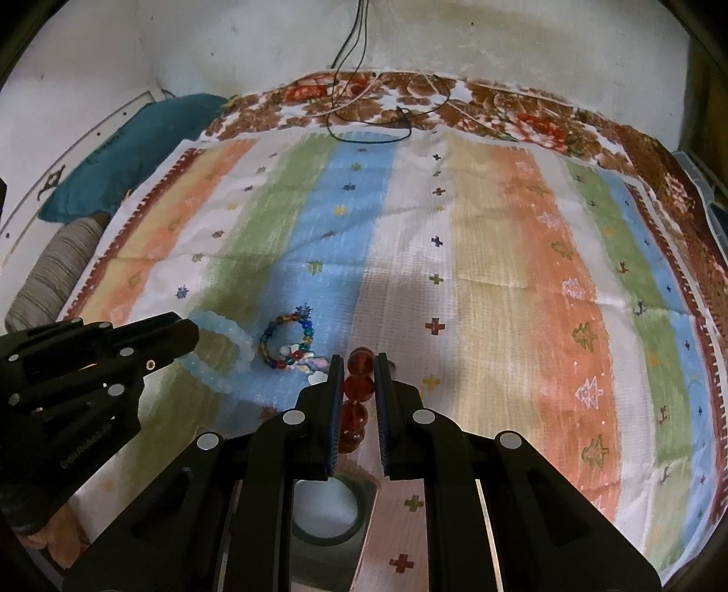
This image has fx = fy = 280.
Which object lies further away from the lens, point column 492, row 139 or point column 413, row 461?
=> I think point column 492, row 139.
For the log: distance between point column 170, row 352 and point column 594, row 273? In centimeters, please.
=> Best guess: 46.5cm.
Estimate the distance that separates point column 519, row 460 and point column 290, row 290. In centimeters, please.
=> About 29.3cm apart.
